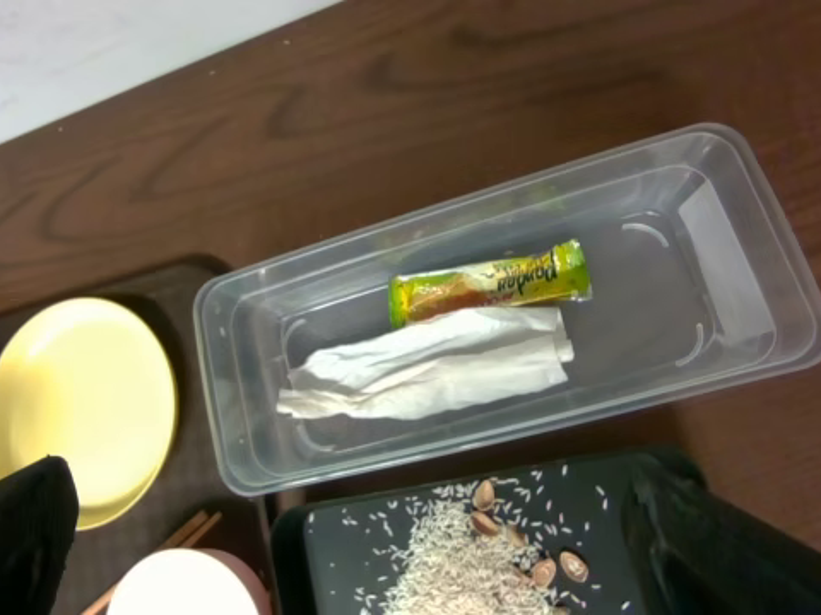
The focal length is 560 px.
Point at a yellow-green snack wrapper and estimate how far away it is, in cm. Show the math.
Pixel: (546, 275)
Opposite edges: (391, 297), (585, 268)
Size in pixels = sqrt((585 - 391)**2 + (297 - 268)**2) = 196 px
Actual size ~ 12.8 cm
Distance from the camera = focal length * actual size / size in pixels = 560 * 12.8 / 196 = 36.6 cm
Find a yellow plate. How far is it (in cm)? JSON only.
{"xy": [82, 390], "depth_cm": 47.2}
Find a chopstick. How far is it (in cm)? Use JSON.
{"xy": [200, 523], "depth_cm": 42.3}
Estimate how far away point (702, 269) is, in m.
0.350
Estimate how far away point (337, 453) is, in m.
0.402
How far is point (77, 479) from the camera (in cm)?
45.8
